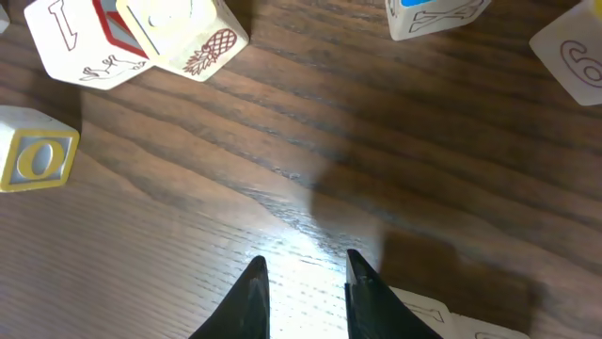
In this photo, the way the plain wooden block at (565, 43) must go, left or right, to reach the cube at (92, 56) is left.
Gripper direction (vertical, image) to get away from the plain wooden block at (565, 43): down.
